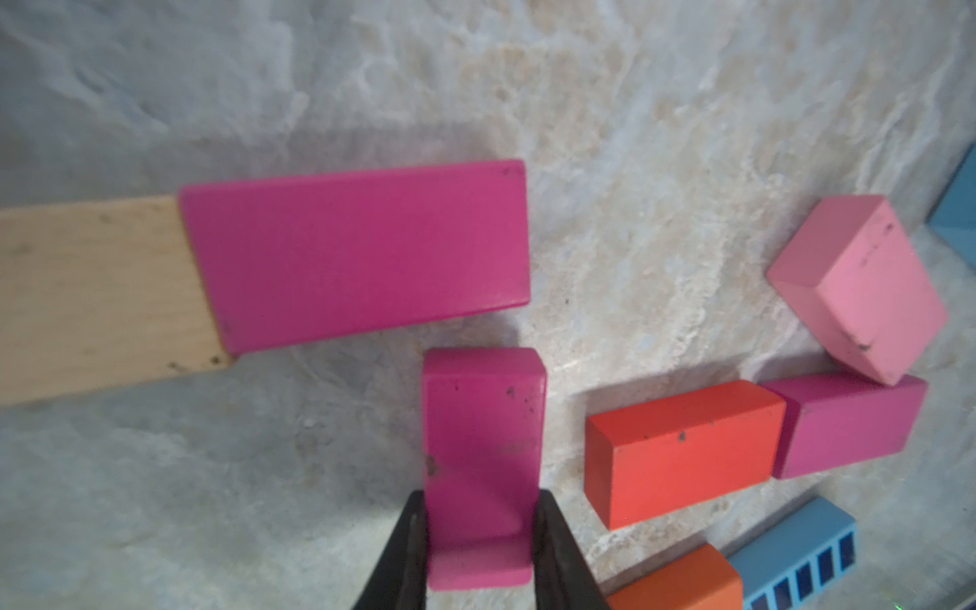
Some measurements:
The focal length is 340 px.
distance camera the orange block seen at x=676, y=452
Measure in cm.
about 9.9 centimetres
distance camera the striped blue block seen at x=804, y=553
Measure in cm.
about 13.7 centimetres
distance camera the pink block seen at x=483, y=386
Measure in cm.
about 7.6 centimetres
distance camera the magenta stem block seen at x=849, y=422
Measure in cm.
about 11.4 centimetres
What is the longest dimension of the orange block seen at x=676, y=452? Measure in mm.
about 63 millimetres
